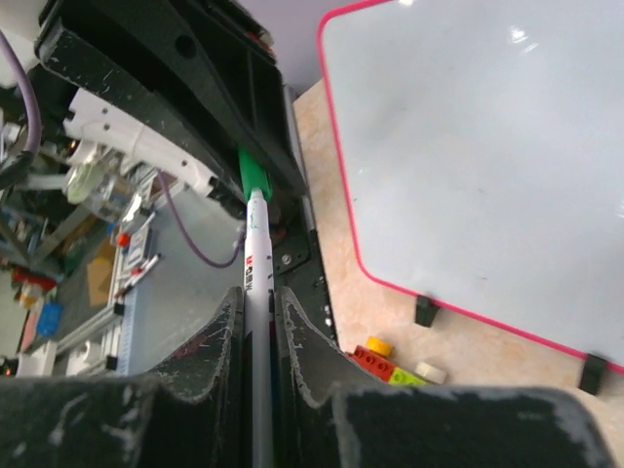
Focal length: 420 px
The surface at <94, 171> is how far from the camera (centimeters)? 101 cm
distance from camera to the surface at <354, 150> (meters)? 0.41 m
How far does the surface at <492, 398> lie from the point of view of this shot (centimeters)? 3 cm
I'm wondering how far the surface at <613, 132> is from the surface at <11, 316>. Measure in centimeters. 536 cm
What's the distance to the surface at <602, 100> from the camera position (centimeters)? 25 cm
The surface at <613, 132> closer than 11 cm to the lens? no
